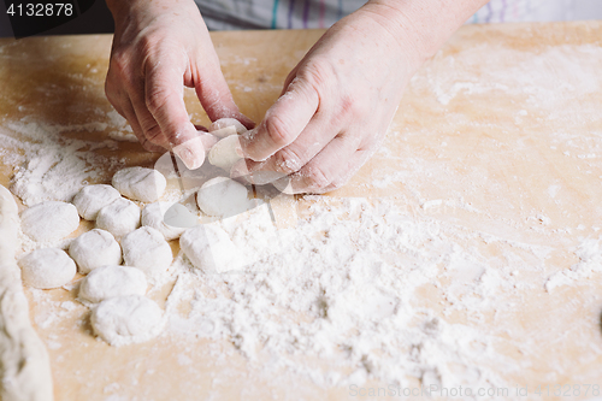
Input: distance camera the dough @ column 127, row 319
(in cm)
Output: 30.6
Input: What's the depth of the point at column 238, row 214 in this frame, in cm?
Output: 37.7
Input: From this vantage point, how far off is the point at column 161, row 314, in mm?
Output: 319
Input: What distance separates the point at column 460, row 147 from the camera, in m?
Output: 0.427
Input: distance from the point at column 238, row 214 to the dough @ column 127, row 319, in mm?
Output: 101
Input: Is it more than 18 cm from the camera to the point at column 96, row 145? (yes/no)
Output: yes
